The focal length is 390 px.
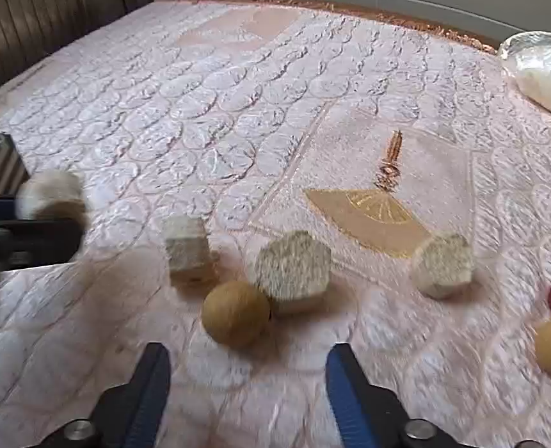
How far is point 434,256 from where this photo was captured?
6.14 inches

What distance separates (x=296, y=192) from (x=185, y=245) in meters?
0.073

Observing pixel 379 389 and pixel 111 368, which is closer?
pixel 379 389

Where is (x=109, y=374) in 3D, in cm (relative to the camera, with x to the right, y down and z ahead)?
(-6.3, 5.8, 13.4)

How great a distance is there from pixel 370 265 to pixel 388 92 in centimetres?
17.1

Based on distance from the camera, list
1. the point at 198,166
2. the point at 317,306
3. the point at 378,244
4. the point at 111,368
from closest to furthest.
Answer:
the point at 111,368, the point at 317,306, the point at 378,244, the point at 198,166

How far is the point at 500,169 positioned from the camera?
0.222m

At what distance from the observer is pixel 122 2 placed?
61.1cm

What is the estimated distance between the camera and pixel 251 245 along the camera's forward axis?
17.8 centimetres

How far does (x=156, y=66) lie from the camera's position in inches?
13.05

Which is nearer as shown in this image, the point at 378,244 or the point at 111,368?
the point at 111,368

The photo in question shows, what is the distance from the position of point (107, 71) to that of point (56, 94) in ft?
0.179

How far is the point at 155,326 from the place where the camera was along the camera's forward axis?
0.490 ft

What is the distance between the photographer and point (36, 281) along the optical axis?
164 millimetres

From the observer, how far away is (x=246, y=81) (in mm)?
295

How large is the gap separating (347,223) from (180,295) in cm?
8.5

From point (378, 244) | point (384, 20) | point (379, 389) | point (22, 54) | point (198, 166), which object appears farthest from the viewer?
point (22, 54)

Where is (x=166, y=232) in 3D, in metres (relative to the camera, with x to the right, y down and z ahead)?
(-0.044, 0.003, 0.154)

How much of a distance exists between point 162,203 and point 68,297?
6.9cm

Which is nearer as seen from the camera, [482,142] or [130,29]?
[482,142]

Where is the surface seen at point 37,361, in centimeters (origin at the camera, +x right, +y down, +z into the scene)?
(-9.9, 5.7, 13.5)

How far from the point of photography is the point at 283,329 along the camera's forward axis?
0.149 m

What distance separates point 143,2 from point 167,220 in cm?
66.8
